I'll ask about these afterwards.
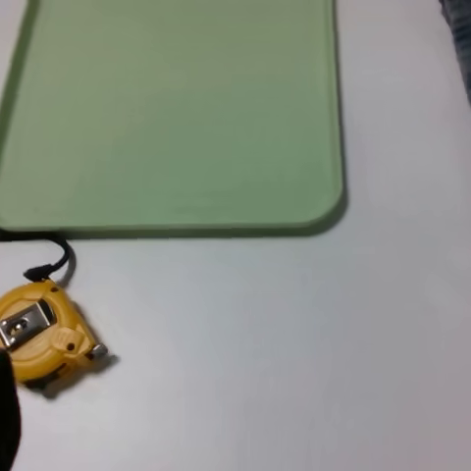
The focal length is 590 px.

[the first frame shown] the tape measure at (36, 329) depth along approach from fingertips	21.7 centimetres
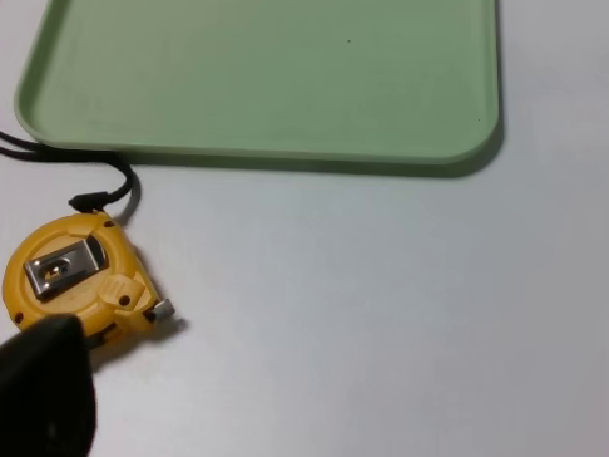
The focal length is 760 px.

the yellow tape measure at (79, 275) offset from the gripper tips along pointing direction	20.5 centimetres
